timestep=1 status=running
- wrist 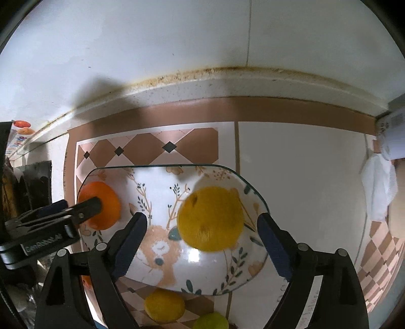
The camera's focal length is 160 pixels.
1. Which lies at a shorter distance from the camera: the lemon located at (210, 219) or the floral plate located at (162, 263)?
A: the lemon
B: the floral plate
A
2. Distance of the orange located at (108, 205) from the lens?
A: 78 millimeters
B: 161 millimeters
B
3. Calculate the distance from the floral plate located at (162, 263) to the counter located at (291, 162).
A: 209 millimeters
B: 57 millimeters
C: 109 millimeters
A
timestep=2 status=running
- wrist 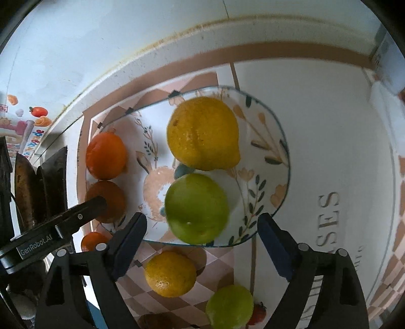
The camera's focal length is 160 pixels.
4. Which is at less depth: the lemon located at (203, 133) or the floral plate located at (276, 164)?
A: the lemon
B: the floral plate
A
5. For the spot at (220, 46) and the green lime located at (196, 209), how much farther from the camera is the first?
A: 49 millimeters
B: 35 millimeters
A
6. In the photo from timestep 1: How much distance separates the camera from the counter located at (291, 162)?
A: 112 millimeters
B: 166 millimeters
B
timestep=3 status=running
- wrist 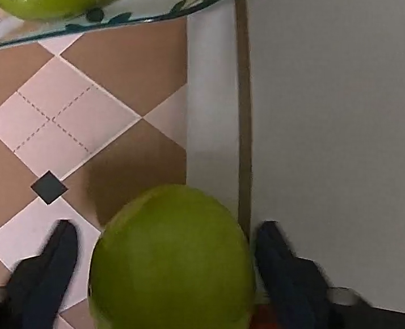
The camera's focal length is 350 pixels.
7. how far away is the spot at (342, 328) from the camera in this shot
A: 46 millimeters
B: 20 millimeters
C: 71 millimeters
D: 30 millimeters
C
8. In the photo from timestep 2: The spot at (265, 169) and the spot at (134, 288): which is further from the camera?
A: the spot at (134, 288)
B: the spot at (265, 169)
A
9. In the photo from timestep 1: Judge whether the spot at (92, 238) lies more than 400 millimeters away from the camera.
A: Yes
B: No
B
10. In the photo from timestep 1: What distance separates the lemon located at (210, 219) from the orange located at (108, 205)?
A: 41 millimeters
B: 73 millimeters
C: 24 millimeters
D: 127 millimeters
D
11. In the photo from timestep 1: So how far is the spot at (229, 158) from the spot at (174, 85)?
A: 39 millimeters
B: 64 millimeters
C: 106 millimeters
C
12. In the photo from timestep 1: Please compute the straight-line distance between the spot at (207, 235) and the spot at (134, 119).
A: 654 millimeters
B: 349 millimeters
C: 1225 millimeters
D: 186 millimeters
D
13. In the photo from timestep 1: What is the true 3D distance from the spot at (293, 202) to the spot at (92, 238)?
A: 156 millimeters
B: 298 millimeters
B
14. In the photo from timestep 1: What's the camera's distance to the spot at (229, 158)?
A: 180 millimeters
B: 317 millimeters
A
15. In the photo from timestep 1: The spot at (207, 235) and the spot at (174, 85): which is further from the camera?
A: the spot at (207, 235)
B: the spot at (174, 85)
B
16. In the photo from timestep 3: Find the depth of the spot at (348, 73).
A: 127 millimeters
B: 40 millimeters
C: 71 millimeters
A
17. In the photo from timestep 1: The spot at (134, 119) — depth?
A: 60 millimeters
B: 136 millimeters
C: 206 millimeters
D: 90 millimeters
C
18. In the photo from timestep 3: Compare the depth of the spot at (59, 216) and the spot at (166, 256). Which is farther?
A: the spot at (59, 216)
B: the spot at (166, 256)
A
